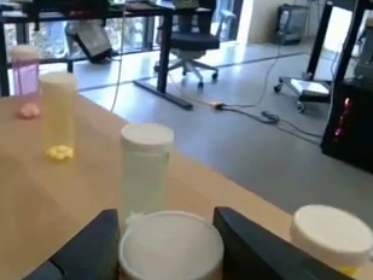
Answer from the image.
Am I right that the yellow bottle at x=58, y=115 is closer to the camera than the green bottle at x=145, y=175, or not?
No.
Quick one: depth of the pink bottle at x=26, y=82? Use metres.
0.329 m.
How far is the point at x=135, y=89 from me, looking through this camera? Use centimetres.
343.6 cm.
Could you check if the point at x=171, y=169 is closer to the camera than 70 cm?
Yes.
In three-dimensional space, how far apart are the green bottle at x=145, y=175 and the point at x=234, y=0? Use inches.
204.7 in.
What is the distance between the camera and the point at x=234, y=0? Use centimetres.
505.4 cm.
